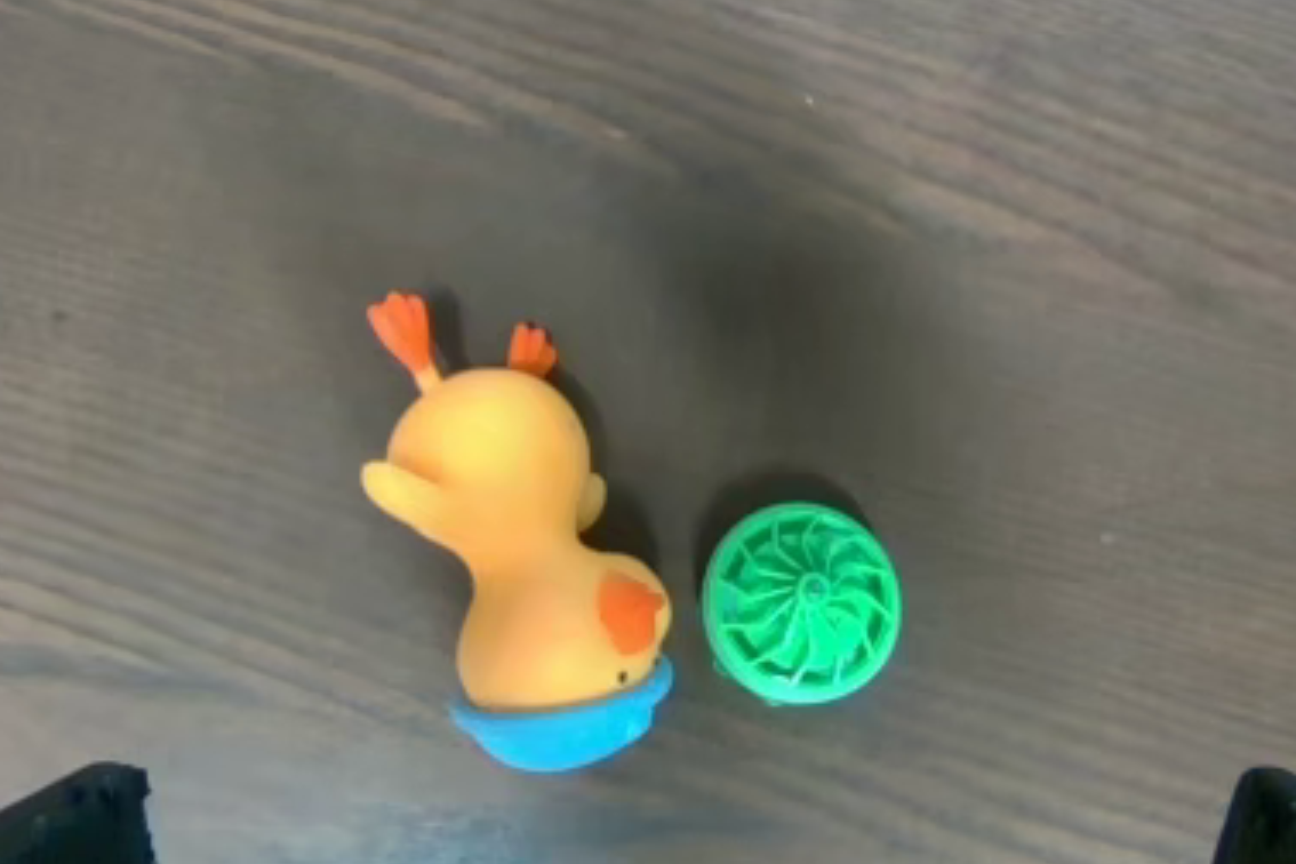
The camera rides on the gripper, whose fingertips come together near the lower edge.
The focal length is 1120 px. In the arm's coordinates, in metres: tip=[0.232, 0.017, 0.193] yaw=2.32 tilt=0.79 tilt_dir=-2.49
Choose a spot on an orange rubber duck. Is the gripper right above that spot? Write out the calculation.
Orange rubber duck: at (481, 481)
Where the gripper would land: (580, 818)
Error right in the picture ≈ -0.028 m
Error up in the picture ≈ 0.077 m
Picture right, in the arm's axes = (cos(yaw), sin(yaw)) = (cos(2.32), sin(2.32)) = (-0.681, 0.732)
Picture up, in the arm's axes = (-sin(yaw), cos(yaw)) = (-0.732, -0.681)
Move = error right * picture right + error up * picture up = -0.028 * (-0.681, 0.732) + 0.077 * (-0.732, -0.681) = (-0.037, -0.073) m
New position = tip + move = (0.232, 0.017) + (-0.037, -0.073) = (0.195, -0.056) m
Length of the move = sqrt((-0.037)^2 + (-0.073)^2) = 0.082 m
Lined up (within 0.02 m)? 0.082 >= 0.02, so no
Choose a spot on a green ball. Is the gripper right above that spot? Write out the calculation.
Green ball: at (804, 601)
Where the gripper would land: (580, 818)
Error right in the picture ≈ 0.053 m
Error up in the picture ≈ 0.052 m
Picture right, in the arm's axes = (cos(yaw), sin(yaw)) = (cos(2.32), sin(2.32)) = (-0.681, 0.732)
Picture up, in the arm's axes = (-sin(yaw), cos(yaw)) = (-0.732, -0.681)
Move = error right * picture right + error up * picture up = 0.053 * (-0.681, 0.732) + 0.052 * (-0.732, -0.681) = (-0.074, 0.003) m
New position = tip + move = (0.232, 0.017) + (-0.074, 0.003) = (0.158, 0.020) m
Length of the move = sqrt((-0.074)^2 + 0.003^2) = 0.074 m
Lined up (within 0.02 m)? 0.074 >= 0.02, so no
